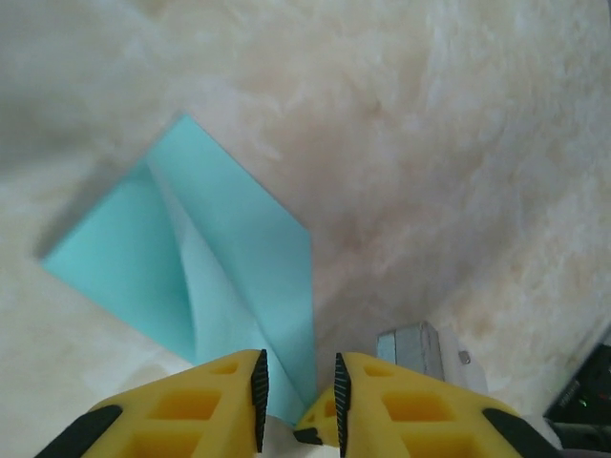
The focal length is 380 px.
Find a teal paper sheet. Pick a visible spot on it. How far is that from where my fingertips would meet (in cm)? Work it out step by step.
Where the fingertips would meet: pixel (302, 369), depth ≈ 9.4 cm
Teal paper sheet: pixel (189, 253), depth ≈ 19.0 cm
Forward = object depth - fingertip depth = 19.0 - 9.4 = 9.6 cm
Right of the fingertips ≈ -5.6 cm
Down from the fingertips ≈ -2.4 cm
Straight-line distance = √(forward² + right² + down²) = √(9.6² + (-5.6)² + (-2.4)²) = 11.4 cm
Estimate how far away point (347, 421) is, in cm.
8.2
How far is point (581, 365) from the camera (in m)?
0.44
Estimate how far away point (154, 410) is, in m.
0.06
